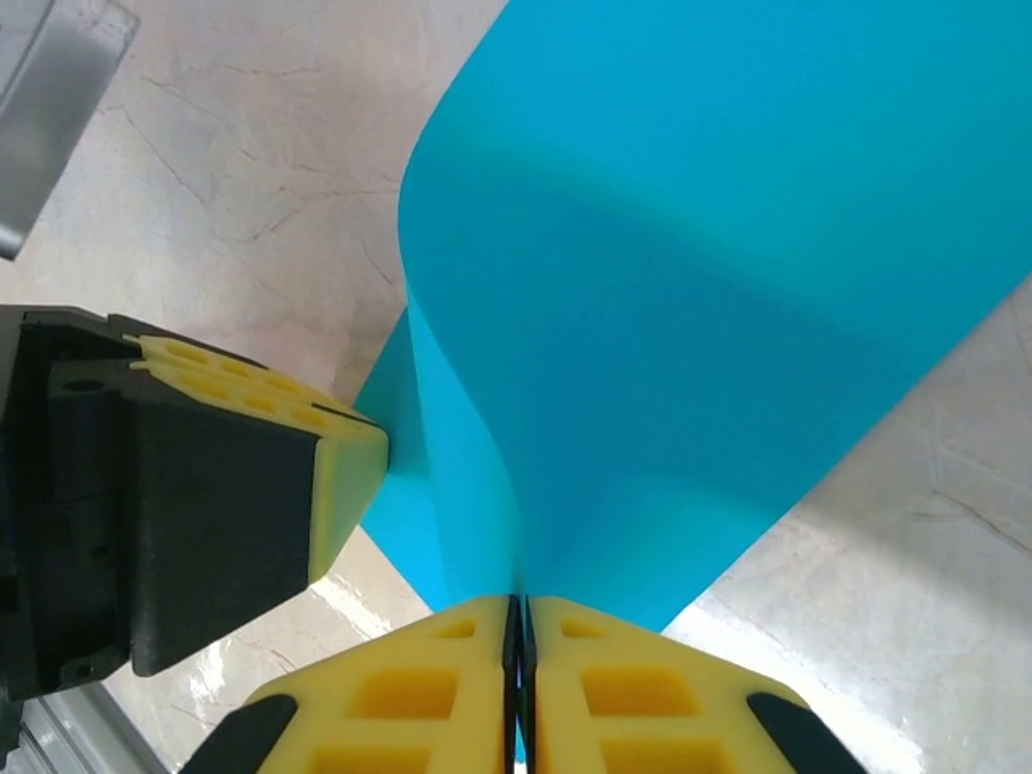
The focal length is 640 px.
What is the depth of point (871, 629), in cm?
11.4
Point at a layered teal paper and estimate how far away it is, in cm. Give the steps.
Pixel: (703, 226)
Endpoints: (408, 314), (986, 314)
Span in pixels = 986 - 408 = 578 px
Actual span: about 11.8 cm
Depth = focal length * actual span / span in pixels = 640 * 11.8 / 578 = 13.1 cm
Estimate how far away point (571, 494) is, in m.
0.138
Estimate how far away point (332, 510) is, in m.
0.138
